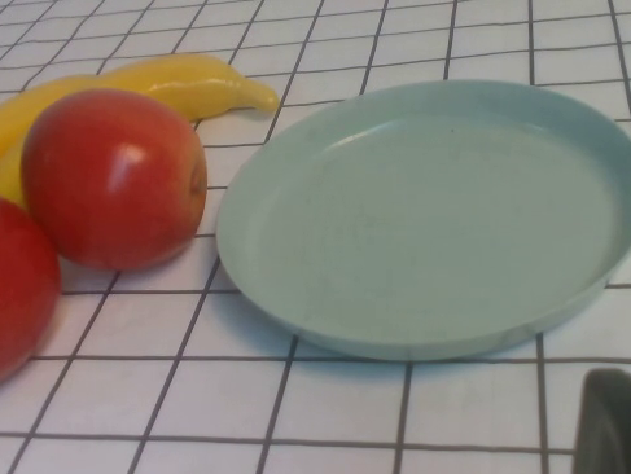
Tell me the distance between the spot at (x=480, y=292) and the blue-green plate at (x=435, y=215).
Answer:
57 mm
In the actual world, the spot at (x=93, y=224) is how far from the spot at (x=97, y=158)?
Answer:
27 mm
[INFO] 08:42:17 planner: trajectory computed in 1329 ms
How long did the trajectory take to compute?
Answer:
The trajectory was computed in 1329 ms.
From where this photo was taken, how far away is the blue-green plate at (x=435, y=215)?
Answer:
367 mm
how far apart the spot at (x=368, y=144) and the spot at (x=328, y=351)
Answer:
142 mm
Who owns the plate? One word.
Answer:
Unknown
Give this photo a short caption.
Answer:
Red and yellow fruit sit beside a pale green plate on a grid-patterned surface.
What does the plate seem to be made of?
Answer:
Probably plastic
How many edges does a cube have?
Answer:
A cube has 12 edges.
